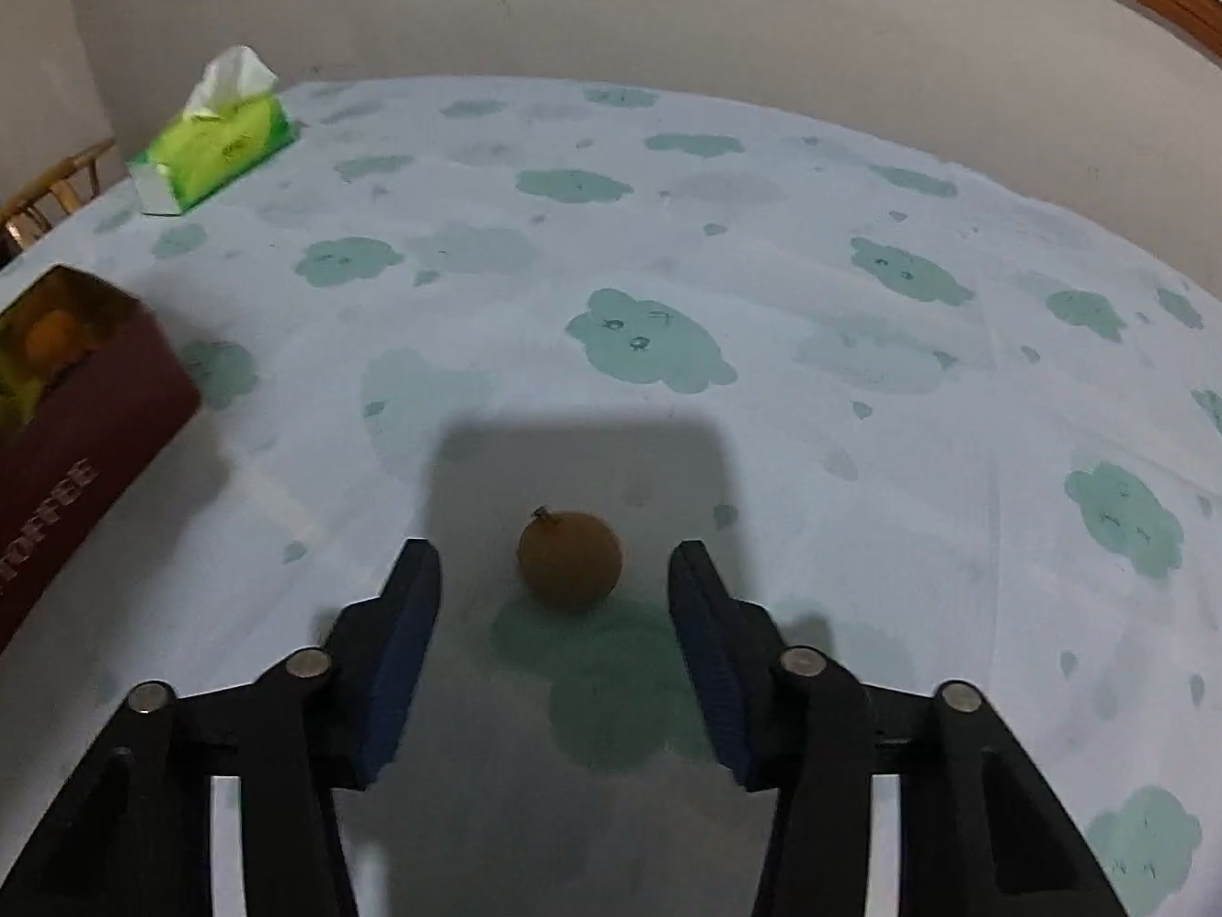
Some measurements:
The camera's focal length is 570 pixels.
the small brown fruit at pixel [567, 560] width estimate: 2.5 centimeters
